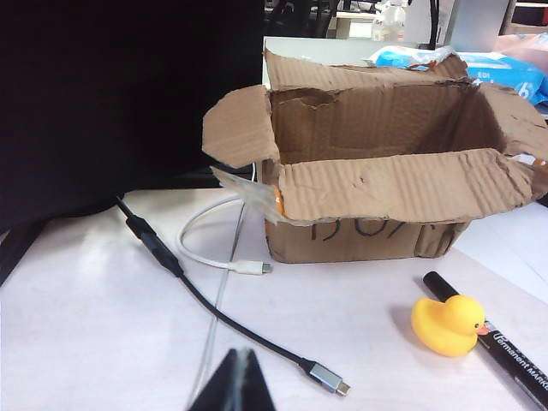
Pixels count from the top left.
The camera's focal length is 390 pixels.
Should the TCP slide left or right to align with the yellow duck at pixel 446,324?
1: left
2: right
2
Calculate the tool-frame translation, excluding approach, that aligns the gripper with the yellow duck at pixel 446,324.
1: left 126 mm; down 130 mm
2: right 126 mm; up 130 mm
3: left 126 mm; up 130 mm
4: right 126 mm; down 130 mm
4
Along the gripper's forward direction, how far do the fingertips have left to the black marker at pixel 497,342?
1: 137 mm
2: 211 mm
1
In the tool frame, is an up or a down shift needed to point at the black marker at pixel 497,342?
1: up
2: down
2
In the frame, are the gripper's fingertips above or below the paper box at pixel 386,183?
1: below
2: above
1
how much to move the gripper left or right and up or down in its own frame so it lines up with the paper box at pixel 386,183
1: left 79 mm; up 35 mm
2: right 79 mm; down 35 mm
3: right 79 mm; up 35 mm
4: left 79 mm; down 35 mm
2
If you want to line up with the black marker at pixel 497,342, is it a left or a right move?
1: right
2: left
1
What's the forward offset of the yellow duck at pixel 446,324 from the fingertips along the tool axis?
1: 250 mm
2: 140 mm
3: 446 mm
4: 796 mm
2
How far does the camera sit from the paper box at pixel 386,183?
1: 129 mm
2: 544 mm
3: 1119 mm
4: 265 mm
4
